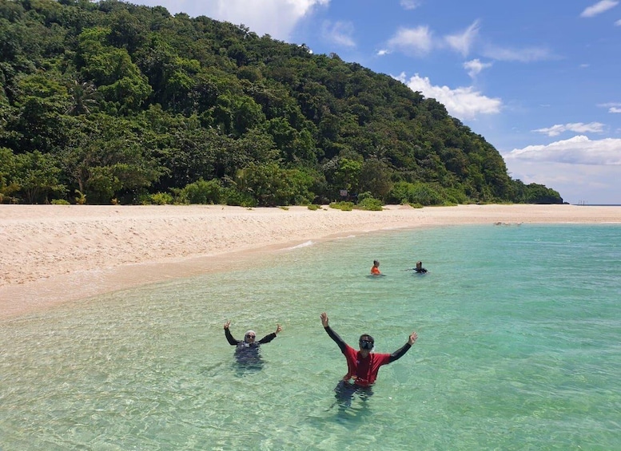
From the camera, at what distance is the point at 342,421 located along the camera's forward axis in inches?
226

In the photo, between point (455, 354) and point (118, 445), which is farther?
point (455, 354)

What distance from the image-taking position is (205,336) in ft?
29.8

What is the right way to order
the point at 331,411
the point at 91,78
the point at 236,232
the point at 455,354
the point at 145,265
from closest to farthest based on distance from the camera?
the point at 331,411
the point at 455,354
the point at 145,265
the point at 236,232
the point at 91,78

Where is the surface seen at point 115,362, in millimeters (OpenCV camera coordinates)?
(-3522, 2483, 7609)

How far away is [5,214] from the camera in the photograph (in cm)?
1984

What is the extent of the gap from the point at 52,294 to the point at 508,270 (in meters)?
16.3

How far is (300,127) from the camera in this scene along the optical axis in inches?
3012

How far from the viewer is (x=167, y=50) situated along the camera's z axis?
7075 centimetres

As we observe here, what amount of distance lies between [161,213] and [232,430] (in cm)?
2356

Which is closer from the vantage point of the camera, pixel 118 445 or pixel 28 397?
pixel 118 445

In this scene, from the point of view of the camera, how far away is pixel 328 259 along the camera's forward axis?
761 inches

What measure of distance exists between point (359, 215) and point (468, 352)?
33876 mm

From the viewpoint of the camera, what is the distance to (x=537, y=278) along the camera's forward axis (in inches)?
606

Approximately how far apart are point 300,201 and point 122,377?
141 ft

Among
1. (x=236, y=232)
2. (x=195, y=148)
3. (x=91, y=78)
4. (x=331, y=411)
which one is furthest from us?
(x=91, y=78)

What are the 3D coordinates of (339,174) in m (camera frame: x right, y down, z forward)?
(3.94, -7.00, 57.66)

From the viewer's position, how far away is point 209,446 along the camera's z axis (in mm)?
5102

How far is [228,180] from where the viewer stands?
44.9 meters

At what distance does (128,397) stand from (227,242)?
16596mm

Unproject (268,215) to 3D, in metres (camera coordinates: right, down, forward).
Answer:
(-3.08, -0.71, 31.25)

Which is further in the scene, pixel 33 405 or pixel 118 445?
pixel 33 405

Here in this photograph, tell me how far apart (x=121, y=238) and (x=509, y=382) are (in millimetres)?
16621
